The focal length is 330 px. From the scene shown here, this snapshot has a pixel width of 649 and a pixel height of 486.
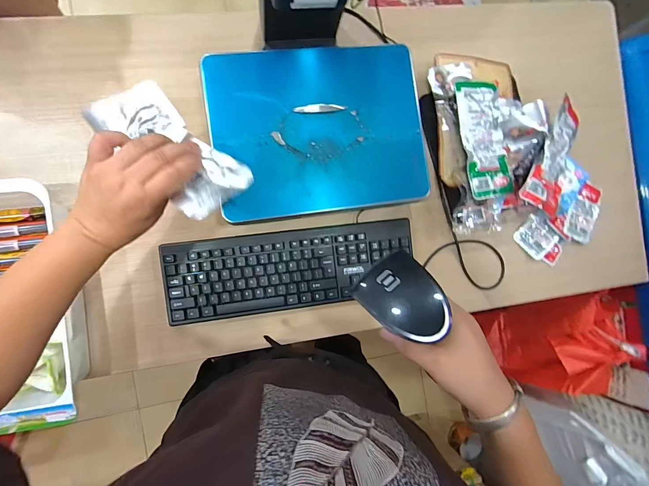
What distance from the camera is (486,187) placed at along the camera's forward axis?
598 millimetres

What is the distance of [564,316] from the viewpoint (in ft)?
2.815

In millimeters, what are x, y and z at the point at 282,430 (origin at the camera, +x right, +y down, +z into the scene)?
(-31, 139, 241)

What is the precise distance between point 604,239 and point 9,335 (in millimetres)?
1070

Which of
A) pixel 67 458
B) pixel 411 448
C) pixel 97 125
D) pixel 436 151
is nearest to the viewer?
pixel 411 448

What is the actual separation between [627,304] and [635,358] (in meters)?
0.138

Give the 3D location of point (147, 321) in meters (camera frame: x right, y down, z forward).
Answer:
(-0.300, 0.133, 0.555)

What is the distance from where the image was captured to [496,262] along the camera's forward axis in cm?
66.1

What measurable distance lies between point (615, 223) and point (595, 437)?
586 millimetres

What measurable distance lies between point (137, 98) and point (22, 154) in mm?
333

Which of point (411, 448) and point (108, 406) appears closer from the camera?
point (411, 448)

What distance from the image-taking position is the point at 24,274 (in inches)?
11.63

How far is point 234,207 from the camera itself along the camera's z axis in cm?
49.9

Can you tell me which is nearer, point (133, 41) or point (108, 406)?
point (133, 41)

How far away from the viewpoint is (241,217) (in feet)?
1.672

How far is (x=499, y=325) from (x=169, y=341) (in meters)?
0.907

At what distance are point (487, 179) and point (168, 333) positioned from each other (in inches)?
24.36

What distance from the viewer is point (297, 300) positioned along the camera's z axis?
58.0 centimetres

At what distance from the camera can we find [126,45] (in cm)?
58.3

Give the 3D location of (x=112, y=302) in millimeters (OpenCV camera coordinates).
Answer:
(-357, 102, 552)

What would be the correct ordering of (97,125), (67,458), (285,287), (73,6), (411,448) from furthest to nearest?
1. (73,6)
2. (67,458)
3. (285,287)
4. (97,125)
5. (411,448)

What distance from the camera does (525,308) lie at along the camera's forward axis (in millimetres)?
921

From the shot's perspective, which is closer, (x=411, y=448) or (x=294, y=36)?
(x=411, y=448)
